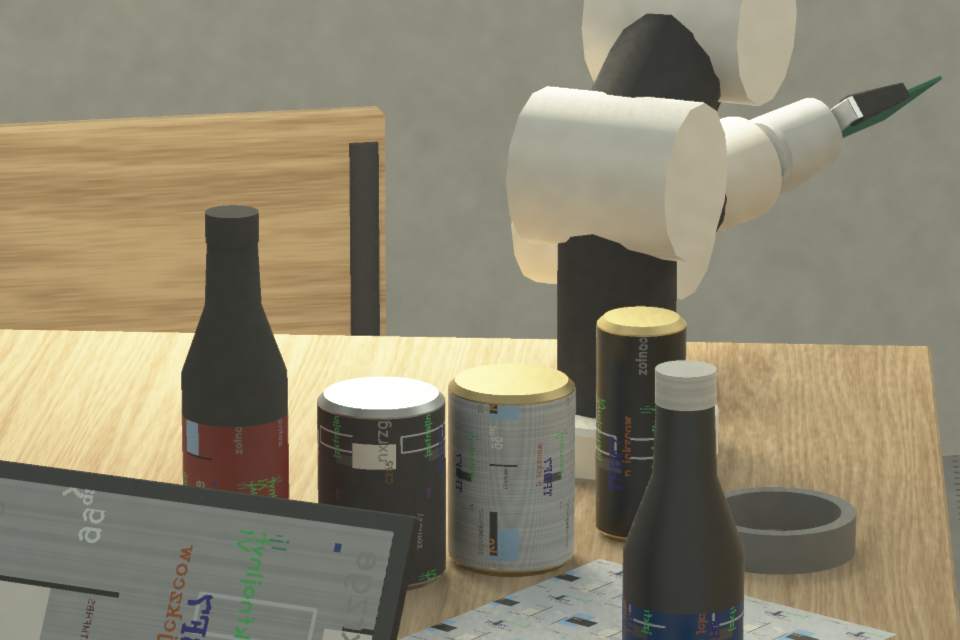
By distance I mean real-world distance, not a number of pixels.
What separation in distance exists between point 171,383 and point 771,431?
0.409m

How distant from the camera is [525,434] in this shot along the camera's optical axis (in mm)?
2544

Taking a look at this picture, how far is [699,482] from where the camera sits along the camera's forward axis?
215.6 centimetres

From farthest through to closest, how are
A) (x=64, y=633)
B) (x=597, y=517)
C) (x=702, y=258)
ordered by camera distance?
1. (x=702, y=258)
2. (x=597, y=517)
3. (x=64, y=633)

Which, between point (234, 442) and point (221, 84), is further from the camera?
point (221, 84)

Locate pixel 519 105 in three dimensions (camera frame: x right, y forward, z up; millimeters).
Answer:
(51, 5688, 276)

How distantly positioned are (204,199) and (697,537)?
199.4cm

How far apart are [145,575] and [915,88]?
1.134m

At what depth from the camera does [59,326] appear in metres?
4.104

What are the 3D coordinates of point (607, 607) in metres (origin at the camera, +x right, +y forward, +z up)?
(0.072, 2.517, -0.163)

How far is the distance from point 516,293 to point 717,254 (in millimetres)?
272

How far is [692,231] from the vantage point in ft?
8.964

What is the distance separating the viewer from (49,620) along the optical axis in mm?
2136

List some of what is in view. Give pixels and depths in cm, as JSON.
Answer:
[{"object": "can", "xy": [629, 407], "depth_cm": 260.3}]

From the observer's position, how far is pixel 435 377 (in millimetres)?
2972

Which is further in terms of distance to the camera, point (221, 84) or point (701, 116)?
point (221, 84)

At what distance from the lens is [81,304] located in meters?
4.103

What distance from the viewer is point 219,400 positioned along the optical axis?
245.9 centimetres
